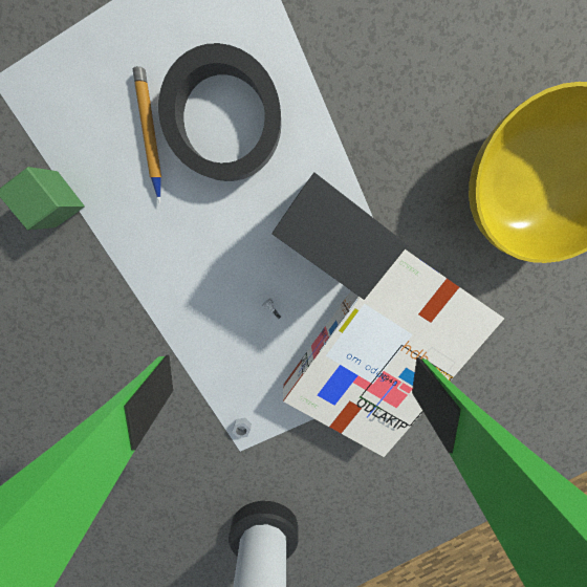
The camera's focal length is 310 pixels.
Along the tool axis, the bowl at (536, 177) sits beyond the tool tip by 20.4 cm.
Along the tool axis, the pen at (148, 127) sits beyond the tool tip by 19.2 cm.
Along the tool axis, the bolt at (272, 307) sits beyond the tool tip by 19.2 cm.
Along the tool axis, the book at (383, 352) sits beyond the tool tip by 16.9 cm.
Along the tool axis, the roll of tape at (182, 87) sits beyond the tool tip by 18.4 cm.
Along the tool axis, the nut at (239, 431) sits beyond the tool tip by 19.3 cm.
